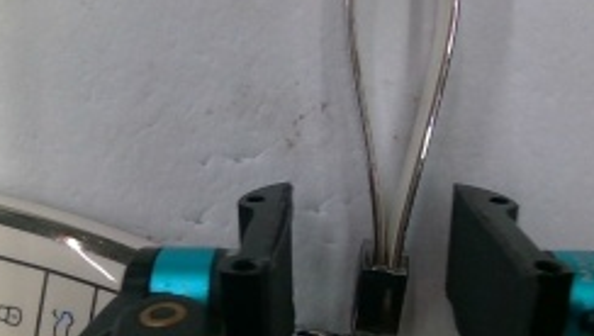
the spot at pixel [522, 252] distance from lens - 7.1 cm
the spot at pixel [213, 310] range from camera - 7.2 cm
line length the spot at pixel [213, 310] to the spot at pixel [483, 152] - 6.7 cm
